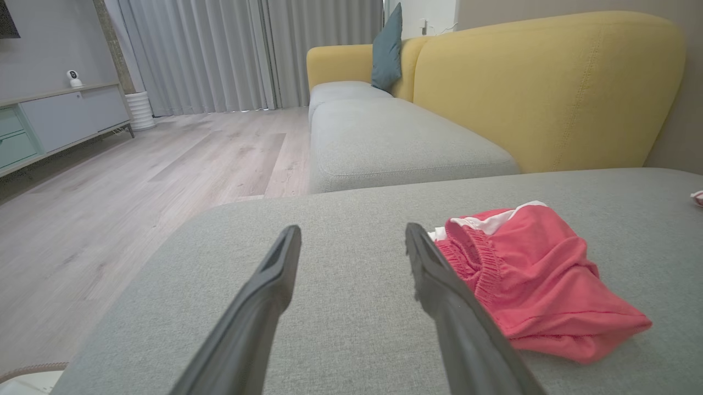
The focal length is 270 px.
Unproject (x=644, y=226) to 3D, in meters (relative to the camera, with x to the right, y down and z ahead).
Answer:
(0.391, 0.023, 0.339)

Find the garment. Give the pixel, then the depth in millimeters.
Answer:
[538, 285], 227 millimeters

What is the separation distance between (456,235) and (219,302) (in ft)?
0.847

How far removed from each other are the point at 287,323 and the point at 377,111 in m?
1.041

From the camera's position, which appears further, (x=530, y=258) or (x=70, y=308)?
(x=70, y=308)

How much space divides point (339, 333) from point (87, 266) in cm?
113.9

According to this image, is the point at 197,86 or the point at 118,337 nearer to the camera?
the point at 118,337

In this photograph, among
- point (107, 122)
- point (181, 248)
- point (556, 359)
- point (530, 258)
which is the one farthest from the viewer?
point (107, 122)

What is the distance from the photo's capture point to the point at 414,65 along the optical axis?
1561mm

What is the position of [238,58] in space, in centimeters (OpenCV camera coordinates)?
(-138.0, -185.1, 323.0)

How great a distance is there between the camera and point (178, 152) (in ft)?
6.618

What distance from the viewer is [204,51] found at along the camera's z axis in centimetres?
315.4

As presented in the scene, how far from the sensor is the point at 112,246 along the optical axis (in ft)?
3.295

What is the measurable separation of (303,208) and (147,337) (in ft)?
0.861

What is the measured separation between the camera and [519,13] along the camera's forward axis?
1.107 meters

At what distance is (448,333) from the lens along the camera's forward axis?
0.227 feet

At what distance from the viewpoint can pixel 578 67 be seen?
578mm

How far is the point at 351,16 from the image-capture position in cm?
320.1
